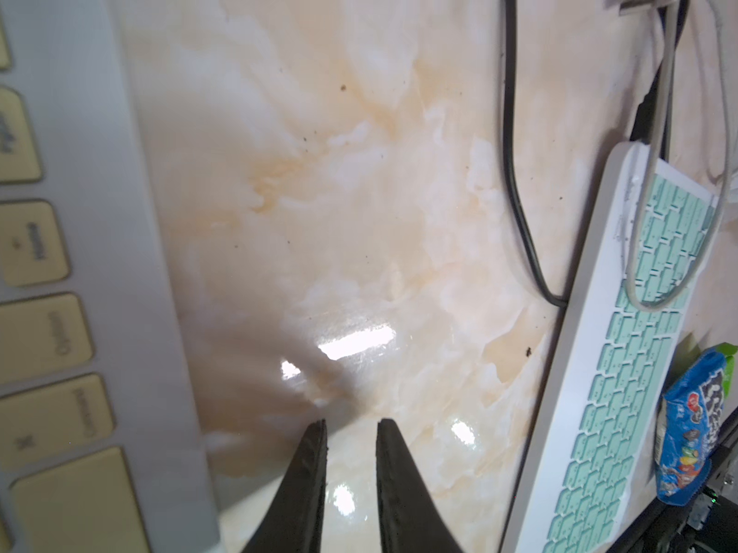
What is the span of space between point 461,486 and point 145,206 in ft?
0.53

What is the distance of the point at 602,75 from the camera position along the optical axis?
13.7cm

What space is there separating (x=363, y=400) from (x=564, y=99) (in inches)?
5.25

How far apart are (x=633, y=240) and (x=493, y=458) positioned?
0.399ft

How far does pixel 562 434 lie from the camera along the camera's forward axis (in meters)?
0.17

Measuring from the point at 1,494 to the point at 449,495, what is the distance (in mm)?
147

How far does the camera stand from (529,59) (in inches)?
4.42

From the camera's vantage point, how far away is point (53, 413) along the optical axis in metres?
0.06

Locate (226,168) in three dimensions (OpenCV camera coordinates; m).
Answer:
(-0.033, -0.023, 0.068)

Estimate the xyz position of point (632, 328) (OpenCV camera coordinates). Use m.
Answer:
(0.149, 0.028, 0.189)

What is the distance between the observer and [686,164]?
0.20 m

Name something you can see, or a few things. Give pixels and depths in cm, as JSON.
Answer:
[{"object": "mint keyboard", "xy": [619, 358], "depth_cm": 18.9}]

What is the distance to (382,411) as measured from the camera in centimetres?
11.1

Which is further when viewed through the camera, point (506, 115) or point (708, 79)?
point (708, 79)

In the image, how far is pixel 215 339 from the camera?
2.94 inches

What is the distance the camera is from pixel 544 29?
113mm

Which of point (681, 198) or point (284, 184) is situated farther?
point (681, 198)

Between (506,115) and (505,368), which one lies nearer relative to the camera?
(506,115)
